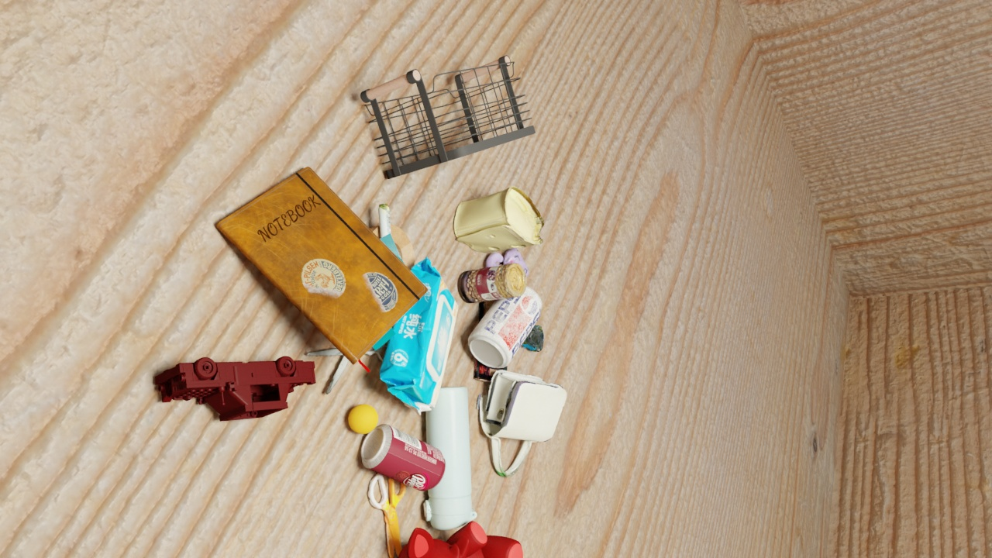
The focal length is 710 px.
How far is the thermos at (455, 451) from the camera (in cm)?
106.8
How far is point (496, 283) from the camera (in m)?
1.137
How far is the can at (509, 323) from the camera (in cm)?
117.6
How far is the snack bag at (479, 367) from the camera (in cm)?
122.1
